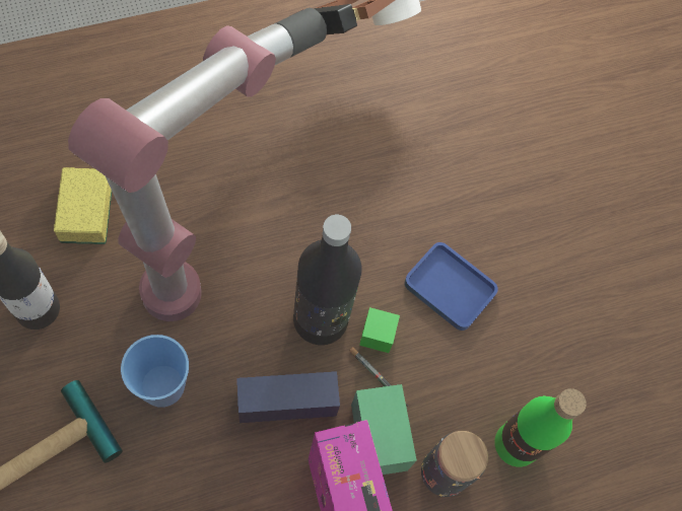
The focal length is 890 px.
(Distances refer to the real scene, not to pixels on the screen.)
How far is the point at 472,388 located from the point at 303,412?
0.236 m

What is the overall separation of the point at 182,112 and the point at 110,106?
10.2cm

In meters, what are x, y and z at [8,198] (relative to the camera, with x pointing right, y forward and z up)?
(-0.472, 1.264, 0.081)

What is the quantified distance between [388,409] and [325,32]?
492 millimetres

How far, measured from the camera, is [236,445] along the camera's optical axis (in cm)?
115.4

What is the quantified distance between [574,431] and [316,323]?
0.379 meters

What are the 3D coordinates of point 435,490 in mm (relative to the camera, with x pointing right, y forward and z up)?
(119, 1125, -295)

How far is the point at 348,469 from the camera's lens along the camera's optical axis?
0.986 m

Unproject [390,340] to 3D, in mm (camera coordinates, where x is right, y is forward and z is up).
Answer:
(65, 1183, -112)

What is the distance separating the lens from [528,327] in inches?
49.20

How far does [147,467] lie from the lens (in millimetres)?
1134

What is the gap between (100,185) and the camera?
1239 millimetres

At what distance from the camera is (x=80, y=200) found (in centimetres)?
122.7

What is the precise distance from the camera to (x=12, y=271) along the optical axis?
1043 millimetres

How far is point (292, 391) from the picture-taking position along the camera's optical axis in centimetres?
112.8

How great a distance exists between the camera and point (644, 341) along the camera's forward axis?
1.256 metres
